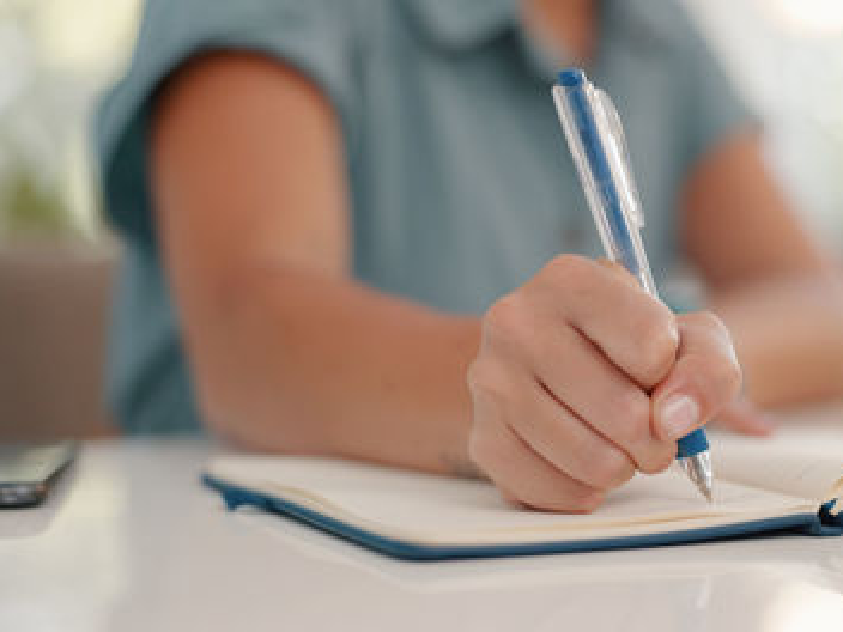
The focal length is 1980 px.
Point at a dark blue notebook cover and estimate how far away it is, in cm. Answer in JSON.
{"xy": [664, 539], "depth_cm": 58.4}
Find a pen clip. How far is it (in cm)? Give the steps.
Location: (619, 156)
Endpoints: (599, 89), (638, 228)
Apparent span = sqrt((638 - 599)^2 + (228 - 89)^2) = 144 px
True span ≈ 4.4 cm
Depth = focal length * true span / apparent span = 1980 * 4.4 / 144 = 60.5 cm
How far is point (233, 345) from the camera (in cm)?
80.4
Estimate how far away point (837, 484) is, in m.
0.604
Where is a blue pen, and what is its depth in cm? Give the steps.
Location: (616, 211)
Endpoints: (573, 68), (707, 499)
Apparent span = sqrt((707 - 573)^2 + (499 - 68)^2) = 451 px
True span ≈ 13.8 cm
Depth = focal length * true span / apparent span = 1980 * 13.8 / 451 = 60.6 cm
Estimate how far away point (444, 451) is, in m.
0.691
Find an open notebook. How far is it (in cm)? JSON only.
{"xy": [664, 499], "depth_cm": 61.7}
